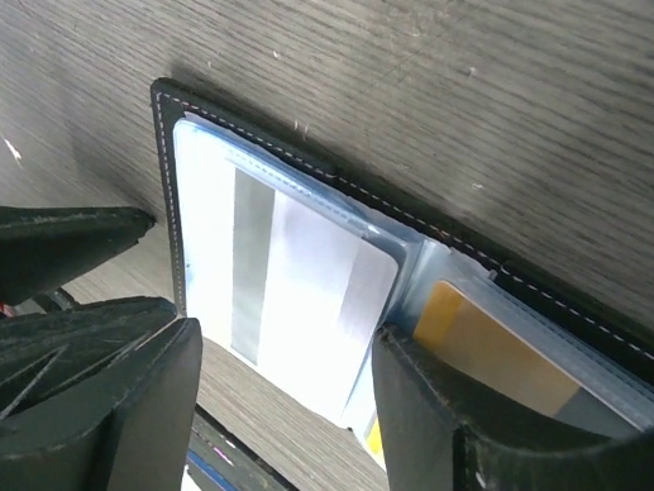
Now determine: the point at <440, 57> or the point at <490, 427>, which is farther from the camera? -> point at <440, 57>
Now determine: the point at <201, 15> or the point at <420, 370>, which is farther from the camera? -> point at <201, 15>
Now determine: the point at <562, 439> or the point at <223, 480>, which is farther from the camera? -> point at <223, 480>
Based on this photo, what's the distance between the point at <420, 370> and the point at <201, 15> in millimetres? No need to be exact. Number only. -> 97
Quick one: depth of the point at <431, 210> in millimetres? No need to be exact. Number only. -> 122
